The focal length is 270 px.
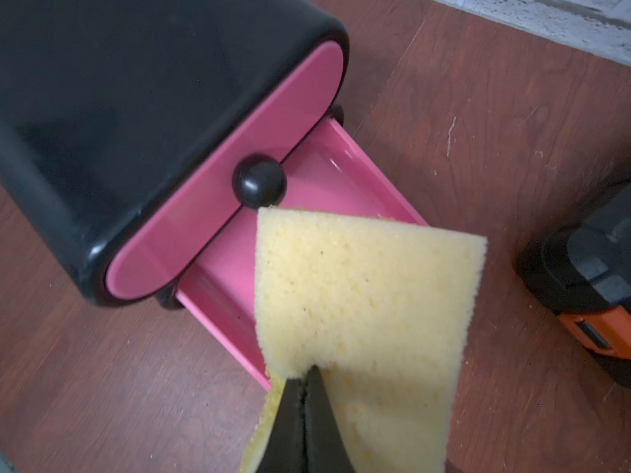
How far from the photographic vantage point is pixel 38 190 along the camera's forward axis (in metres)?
0.113

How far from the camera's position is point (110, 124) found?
12.0cm

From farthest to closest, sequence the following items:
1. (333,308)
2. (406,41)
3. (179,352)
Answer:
(406,41), (179,352), (333,308)

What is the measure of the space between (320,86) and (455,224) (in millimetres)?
209

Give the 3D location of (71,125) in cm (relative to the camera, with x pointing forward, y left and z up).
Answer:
(11.9, 11.5, 4.9)

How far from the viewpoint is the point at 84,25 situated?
0.131 meters

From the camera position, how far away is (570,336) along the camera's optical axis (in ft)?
0.848

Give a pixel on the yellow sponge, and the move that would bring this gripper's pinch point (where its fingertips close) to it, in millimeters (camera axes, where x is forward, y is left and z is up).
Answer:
[362,287], offset (-11, -18, 34)

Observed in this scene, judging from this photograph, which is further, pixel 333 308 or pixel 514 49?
pixel 514 49

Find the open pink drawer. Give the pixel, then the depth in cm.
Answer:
(223, 328), 19.1 cm

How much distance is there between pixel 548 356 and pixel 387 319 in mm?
268

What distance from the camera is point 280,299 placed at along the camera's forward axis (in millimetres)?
86

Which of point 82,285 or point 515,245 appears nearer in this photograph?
point 82,285

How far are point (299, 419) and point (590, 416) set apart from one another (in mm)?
315

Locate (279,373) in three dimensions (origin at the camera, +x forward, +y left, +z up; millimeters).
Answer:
(86, 12, -41)

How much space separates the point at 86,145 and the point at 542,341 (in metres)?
0.371

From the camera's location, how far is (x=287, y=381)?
3.33 inches

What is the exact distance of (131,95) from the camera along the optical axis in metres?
0.124

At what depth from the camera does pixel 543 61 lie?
34.0cm
